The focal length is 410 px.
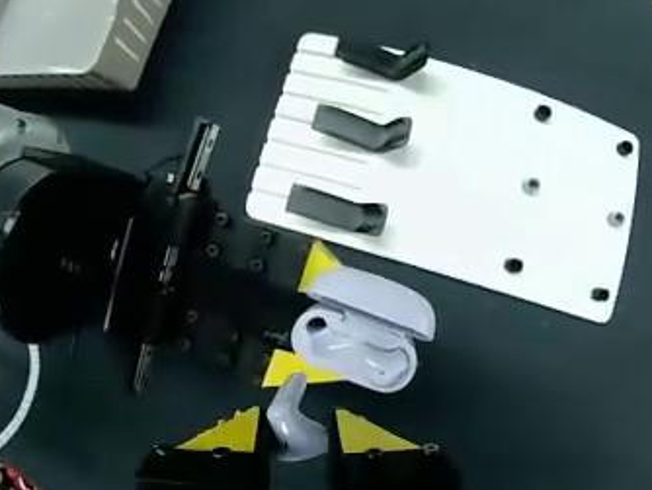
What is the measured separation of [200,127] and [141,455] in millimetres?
307

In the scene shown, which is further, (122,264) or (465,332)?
(465,332)

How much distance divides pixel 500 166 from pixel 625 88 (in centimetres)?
16.3

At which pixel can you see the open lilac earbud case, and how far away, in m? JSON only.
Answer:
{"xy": [369, 336], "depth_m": 0.151}

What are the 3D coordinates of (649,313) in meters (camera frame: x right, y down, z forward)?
(0.275, 0.055, 0.267)

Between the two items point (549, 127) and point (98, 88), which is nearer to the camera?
point (549, 127)

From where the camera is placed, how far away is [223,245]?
0.559ft

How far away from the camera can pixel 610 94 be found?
0.28m

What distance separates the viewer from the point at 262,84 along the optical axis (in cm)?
31.9

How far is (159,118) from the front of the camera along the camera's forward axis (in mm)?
330

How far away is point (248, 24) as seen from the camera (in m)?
0.32

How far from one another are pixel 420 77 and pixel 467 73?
38mm

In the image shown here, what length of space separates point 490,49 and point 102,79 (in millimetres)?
327

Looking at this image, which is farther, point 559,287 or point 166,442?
point 166,442

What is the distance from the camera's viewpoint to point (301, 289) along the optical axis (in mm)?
163

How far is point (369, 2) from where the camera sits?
312 millimetres

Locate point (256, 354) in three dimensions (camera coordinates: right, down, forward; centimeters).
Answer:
(-2.9, 4.6, 16.7)

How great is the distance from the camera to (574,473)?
26.7 cm
